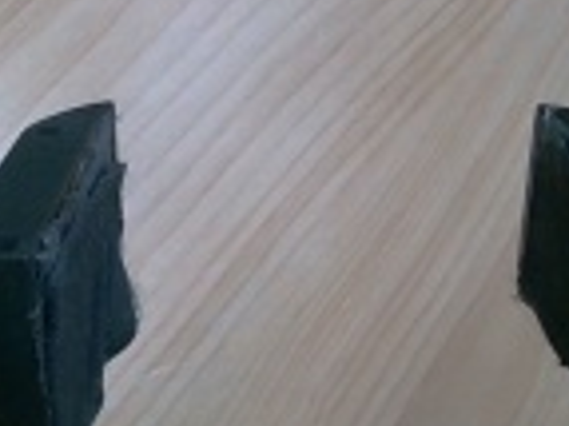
- Say whether the surface at column 475, row 396 is located less than 9.1 cm from the camera that shot this.
- No.
- Say whether the surface at column 165, row 29 is located less than 9 cm from the camera that shot this.
- No.
- Say whether the surface at column 165, row 65 is located less than 40 cm from the camera that shot this.
- Yes.
- Say whether the surface at column 17, row 360 is located less than 20 cm from the camera that shot this.
- Yes.
- Say whether the surface at column 372, row 97 is located less than 40 cm from the camera that shot this.
- Yes.
- Say whether the surface at column 73, row 157 is located less than 4 cm from the camera that shot this.
- No.
- Could you estimate how far the surface at column 344, row 197 is from the camera?
- The depth of the surface at column 344, row 197 is 21 cm.
- how far away is the surface at column 165, row 65 from the surface at column 73, row 157
- The distance from the surface at column 73, row 157 to the surface at column 165, row 65 is 12 cm.
